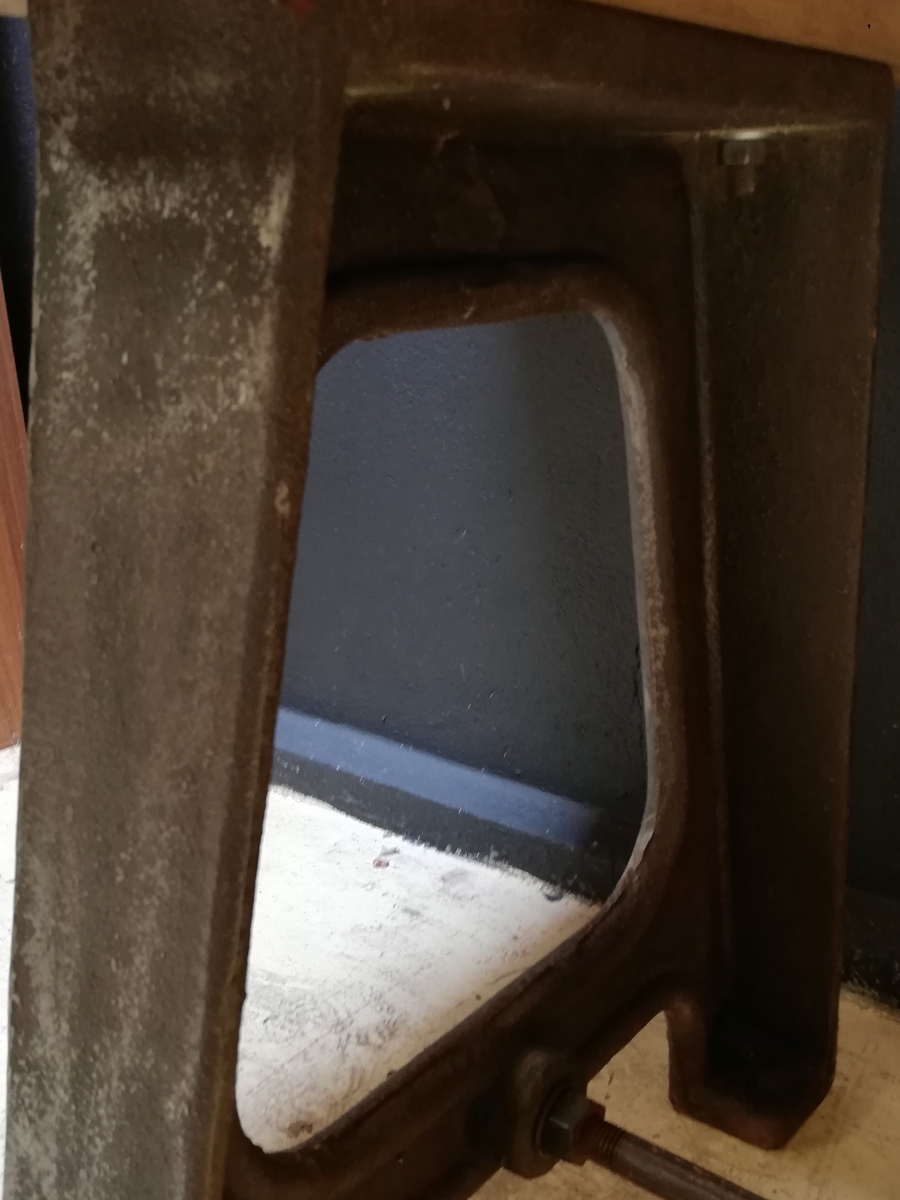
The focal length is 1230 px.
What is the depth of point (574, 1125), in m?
0.621
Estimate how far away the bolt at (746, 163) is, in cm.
52.7
